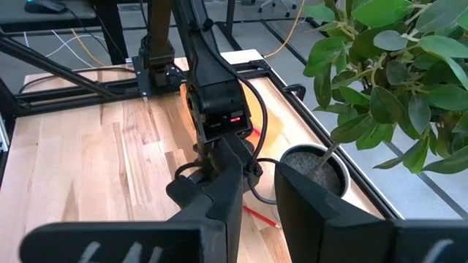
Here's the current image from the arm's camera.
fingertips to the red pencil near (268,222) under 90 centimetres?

yes

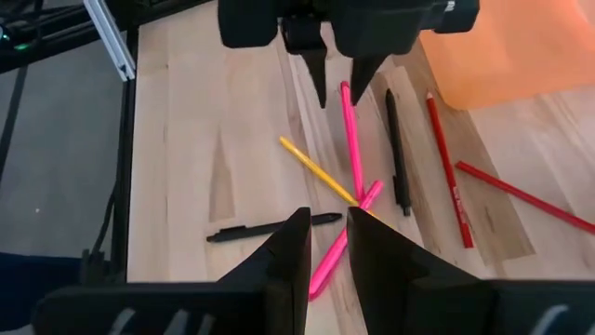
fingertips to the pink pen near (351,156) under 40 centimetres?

yes

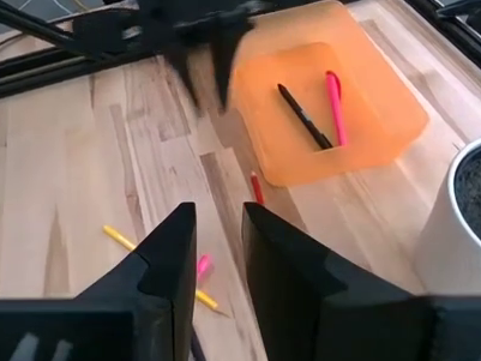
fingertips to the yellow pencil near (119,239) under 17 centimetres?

no

